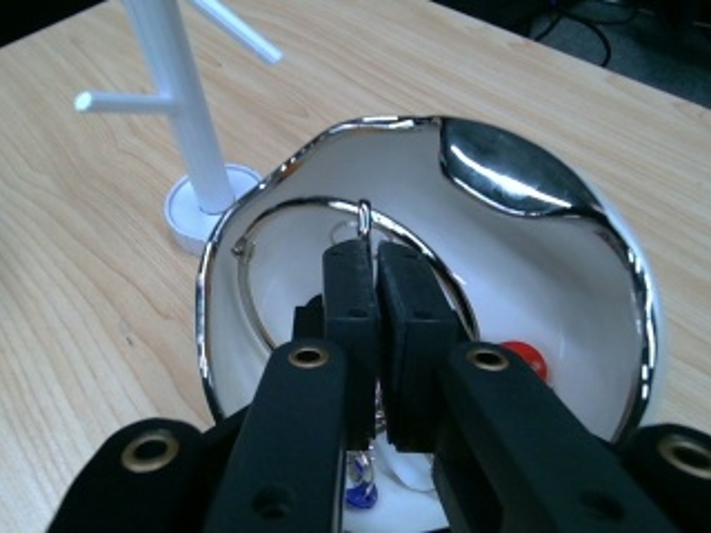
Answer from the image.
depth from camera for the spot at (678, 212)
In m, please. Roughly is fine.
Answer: 0.27 metres.
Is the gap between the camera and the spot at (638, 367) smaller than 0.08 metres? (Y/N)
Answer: N.
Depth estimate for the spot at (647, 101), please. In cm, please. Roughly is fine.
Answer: 32 centimetres.
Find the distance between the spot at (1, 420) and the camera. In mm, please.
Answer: 210 millimetres.
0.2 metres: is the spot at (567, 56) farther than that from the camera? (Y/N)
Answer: Y.
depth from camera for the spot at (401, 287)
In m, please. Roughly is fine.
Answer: 0.09 metres.
